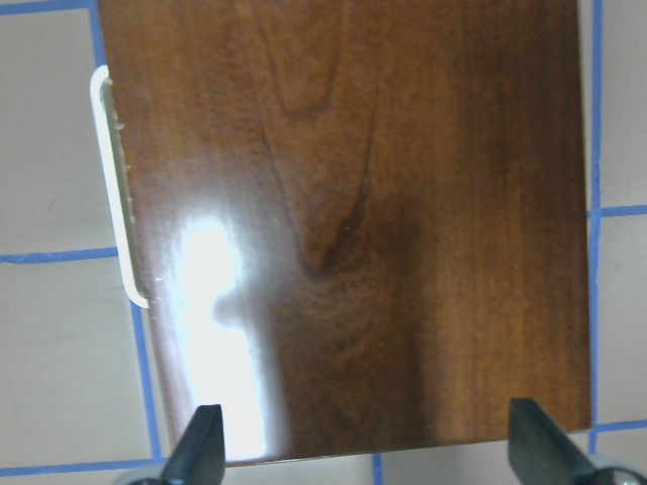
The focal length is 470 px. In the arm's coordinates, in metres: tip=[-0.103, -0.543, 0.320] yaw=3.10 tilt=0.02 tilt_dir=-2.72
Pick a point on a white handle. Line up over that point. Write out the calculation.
White handle: at (108, 166)
Going straight down, the gripper lands at: (344, 320)
Offset right in the image ≈ -0.172 m
Offset up in the image ≈ 0.100 m
Image right, in the arm's axes = (cos(yaw), sin(yaw)) = (cos(3.10), sin(3.10)) = (-0.999, 0.042)
Image up, in the arm's axes = (-sin(yaw), cos(yaw)) = (-0.042, -0.999)
Move = offset right × image right + offset up × image up = -0.172 × (-0.999, 0.042) + 0.100 × (-0.042, -0.999) = (0.168, -0.107) m
Goal = tip + move = (-0.103, -0.543) + (0.168, -0.107) = (0.065, -0.650) m
Distance to move = √(0.168² + (-0.107)²) = 0.199 m
Lined up before moving (within 0.02 m)? 0.199 ≥ 0.02, so no
